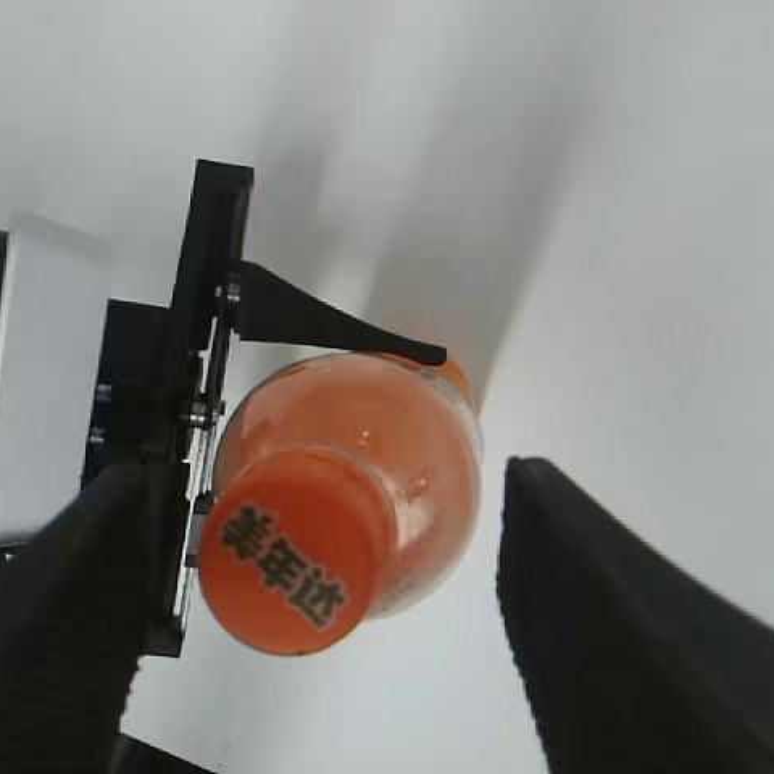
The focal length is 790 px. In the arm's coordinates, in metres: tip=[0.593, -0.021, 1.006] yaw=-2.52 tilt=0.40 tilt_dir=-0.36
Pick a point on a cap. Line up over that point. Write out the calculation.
Cap: at (297, 553)
Where the gripper would land: (326, 523)
Error right in the image ~ -0.004 m
Error up in the image ~ -0.003 m
Image right, in the arm's axes = (cos(yaw), sin(yaw)) = (cos(-2.52), sin(-2.52)) = (-0.813, -0.582)
Image up, in the arm's axes = (-sin(yaw), cos(yaw)) = (0.582, -0.813)
Move = error right * image right + error up * image up = -0.004 * (-0.813, -0.582) + (-0.003) * (0.582, -0.813) = (0.002, 0.005) m
Target = tip + move = (0.593, -0.021) + (0.002, 0.005) = (0.595, -0.016) m
Distance to move = sqrt(0.002**2 + 0.005**2) = 0.005 m
Lined up before moving (within 0.02 m)? 0.005 < 0.02, so yes
